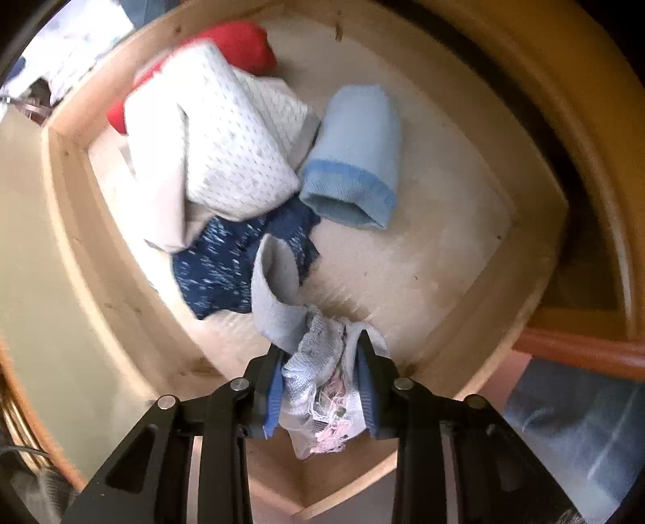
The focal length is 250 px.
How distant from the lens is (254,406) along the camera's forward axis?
2.72 inches

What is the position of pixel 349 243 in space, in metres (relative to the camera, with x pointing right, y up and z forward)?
(0.016, 0.017, 0.137)

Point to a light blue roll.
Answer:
(355, 161)

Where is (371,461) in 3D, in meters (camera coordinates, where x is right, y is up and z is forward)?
(0.033, -0.119, 0.122)

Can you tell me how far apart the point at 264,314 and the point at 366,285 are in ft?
0.21

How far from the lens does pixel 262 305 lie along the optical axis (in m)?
0.10

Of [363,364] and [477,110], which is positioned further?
[477,110]

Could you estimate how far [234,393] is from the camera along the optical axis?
2.81 inches

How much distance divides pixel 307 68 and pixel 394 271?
16.2 centimetres

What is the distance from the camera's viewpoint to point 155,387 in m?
0.10

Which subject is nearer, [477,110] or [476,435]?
[476,435]

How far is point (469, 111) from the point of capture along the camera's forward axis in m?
0.14

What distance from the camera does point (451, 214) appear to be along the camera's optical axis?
143mm

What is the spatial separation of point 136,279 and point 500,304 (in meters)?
0.25

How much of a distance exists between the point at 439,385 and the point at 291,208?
14.4 centimetres

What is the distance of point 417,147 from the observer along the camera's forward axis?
0.468 ft

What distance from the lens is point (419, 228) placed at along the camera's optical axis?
0.14m

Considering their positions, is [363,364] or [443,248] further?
[443,248]
